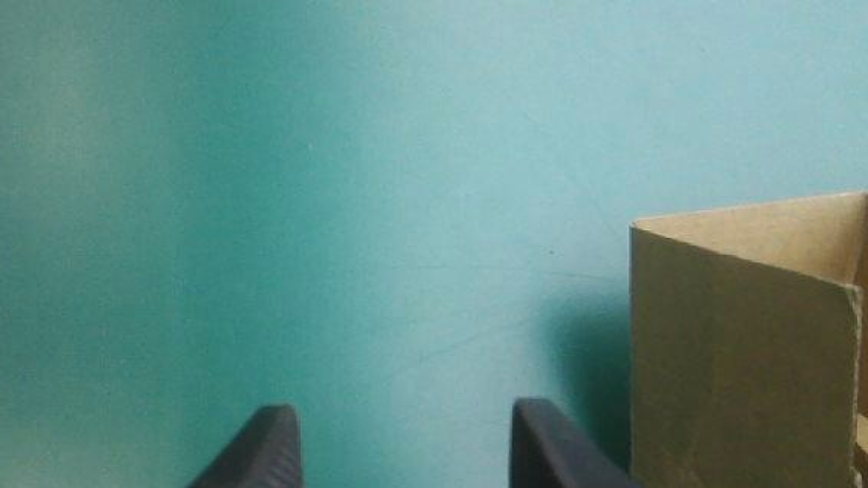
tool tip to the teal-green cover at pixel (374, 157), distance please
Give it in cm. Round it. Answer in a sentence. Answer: The Euclidean distance from the gripper fingertips to the teal-green cover at pixel (374, 157) is 30 cm.
